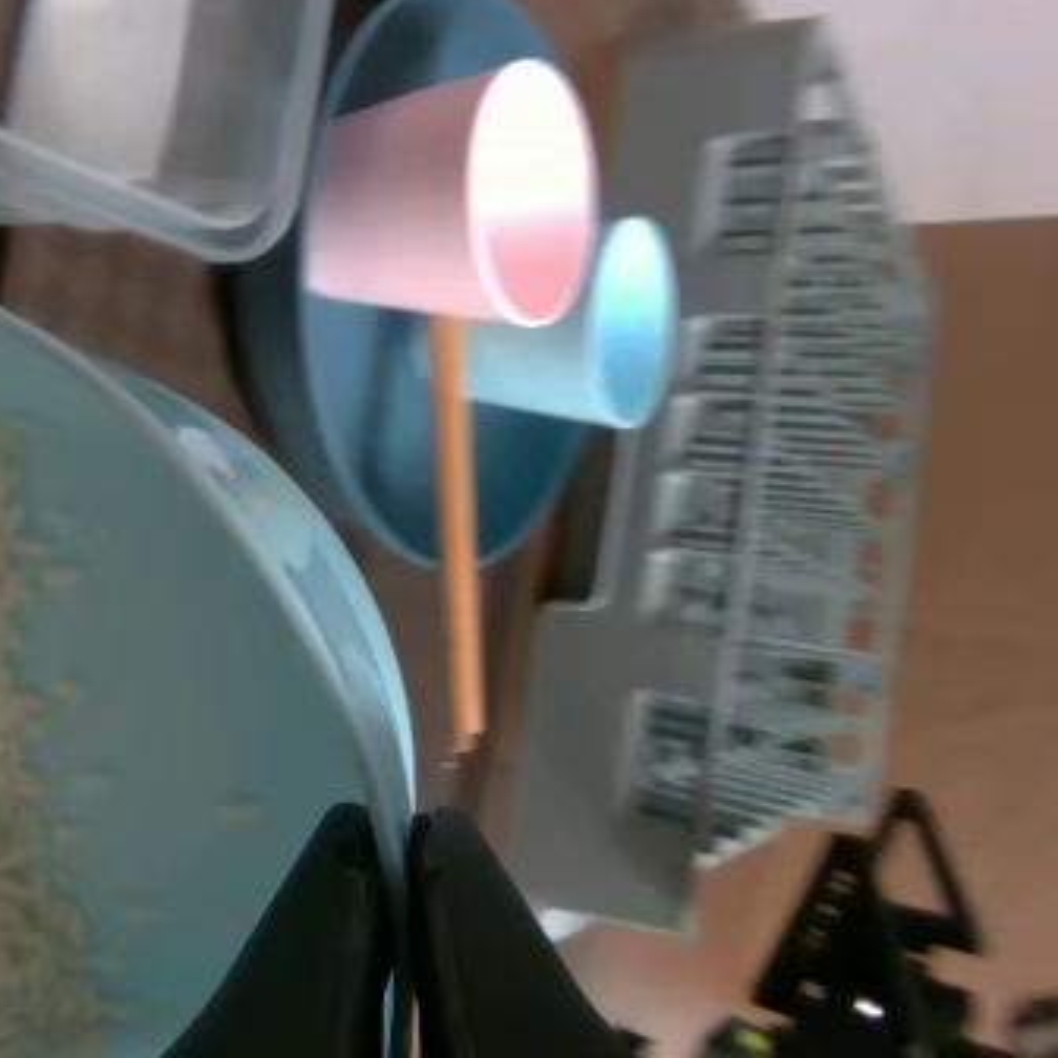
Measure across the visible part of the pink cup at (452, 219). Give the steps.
Real span ≈ 6.5 cm
Edges: (440, 312), (472, 77)
Apparent span = √((472 - 440)² + (312 - 77)²) = 237 px
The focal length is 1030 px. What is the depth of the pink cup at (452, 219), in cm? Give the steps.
Depth = focal length · real span / apparent span = 1030 · 6.5 / 237 = 28.2 cm
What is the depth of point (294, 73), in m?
0.20
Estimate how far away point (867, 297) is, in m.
0.75
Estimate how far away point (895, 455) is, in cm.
89.6
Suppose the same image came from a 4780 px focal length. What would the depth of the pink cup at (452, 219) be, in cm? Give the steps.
Depth = focal length · real span / apparent span = 4780 · 6.5 / 237 = 131.1 cm
